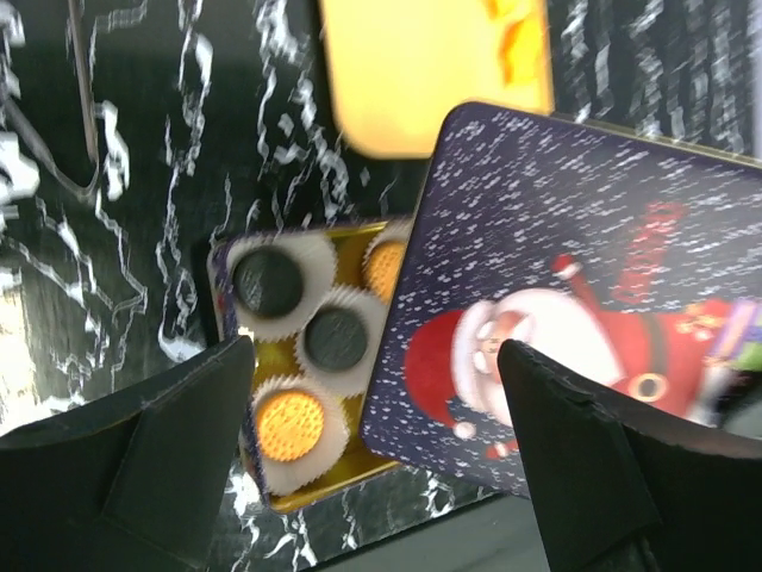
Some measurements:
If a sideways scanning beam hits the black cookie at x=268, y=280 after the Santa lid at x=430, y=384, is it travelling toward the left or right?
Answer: left
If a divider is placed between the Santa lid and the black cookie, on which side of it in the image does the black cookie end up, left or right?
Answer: left
